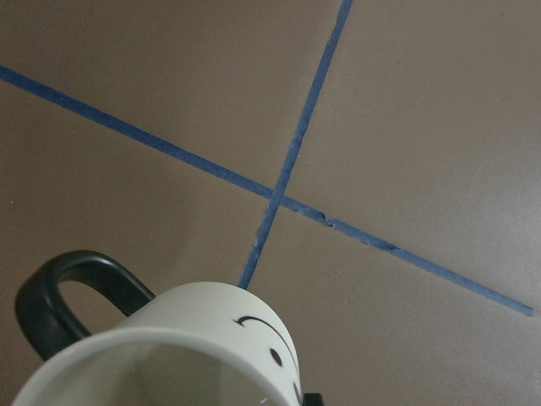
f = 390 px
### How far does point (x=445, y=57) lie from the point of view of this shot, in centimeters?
41.3cm, roughly.

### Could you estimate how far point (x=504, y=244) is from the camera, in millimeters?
About 413mm from the camera.

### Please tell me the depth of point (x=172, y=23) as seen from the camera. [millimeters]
Roughly 330mm from the viewpoint.

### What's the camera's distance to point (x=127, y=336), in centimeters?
11.1cm from the camera.

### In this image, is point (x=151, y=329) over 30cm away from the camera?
nope

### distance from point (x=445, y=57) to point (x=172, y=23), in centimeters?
Roughly 28.0cm in a straight line.

